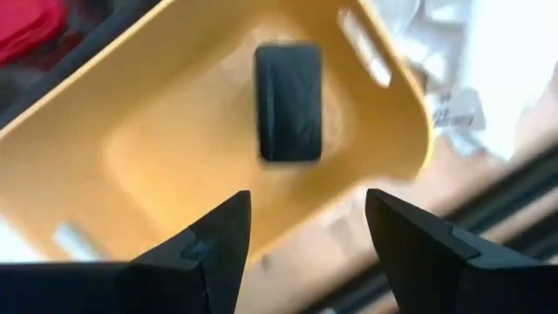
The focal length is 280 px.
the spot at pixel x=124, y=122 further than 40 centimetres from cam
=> no
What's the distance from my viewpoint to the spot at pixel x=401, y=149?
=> 16.5 centimetres
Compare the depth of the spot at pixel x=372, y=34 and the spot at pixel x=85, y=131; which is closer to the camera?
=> the spot at pixel x=372, y=34
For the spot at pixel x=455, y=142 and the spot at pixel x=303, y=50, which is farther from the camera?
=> the spot at pixel x=455, y=142
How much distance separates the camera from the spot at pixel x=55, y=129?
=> 15.7 centimetres
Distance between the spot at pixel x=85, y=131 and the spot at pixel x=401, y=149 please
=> 20.0 centimetres
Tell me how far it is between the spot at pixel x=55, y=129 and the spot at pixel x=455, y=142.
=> 28.2 centimetres
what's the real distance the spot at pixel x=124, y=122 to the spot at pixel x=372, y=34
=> 17.7 centimetres
